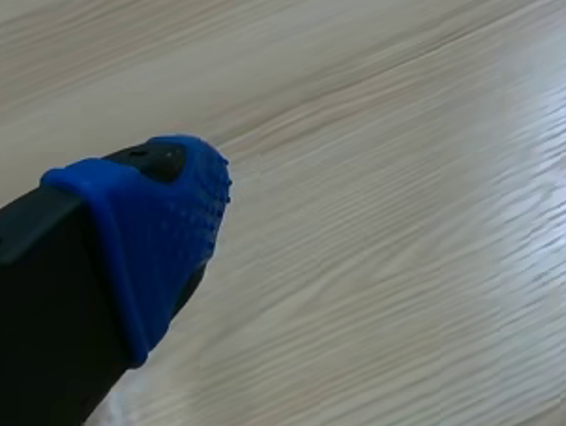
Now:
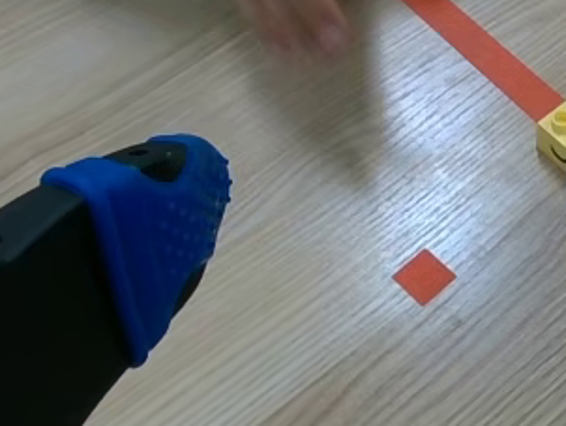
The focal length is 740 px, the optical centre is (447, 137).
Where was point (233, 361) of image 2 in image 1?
[490, 352]
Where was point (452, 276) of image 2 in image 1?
out of view
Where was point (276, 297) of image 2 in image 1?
[542, 293]
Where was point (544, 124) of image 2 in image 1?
out of view
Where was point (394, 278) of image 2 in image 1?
out of view
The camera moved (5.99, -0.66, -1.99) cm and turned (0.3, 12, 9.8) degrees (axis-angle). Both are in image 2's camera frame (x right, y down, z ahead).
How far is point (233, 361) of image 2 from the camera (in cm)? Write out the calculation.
Match in image 1: (490, 352)
Lens distortion: small
With the camera's turn undone = (490, 352) rotated by (-0.3, -12, -9.8) degrees = (372, 360)
Shift in x = 372 - 233 = 139 px
Pixels from centre = 372 - 447 = -75 px
Depth = (focal length · move right - pixels from centre · move ahead) / shift = (740 · 5.99 - (-75) · (-1.99)) / 139 = (4432.6 - 149.25) / 139 = 4283.35 / 139 = 30.8 cm
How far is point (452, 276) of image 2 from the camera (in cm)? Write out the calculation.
Match in image 1: out of view, so can't triangulate
Depth ≈ 31.8 cm
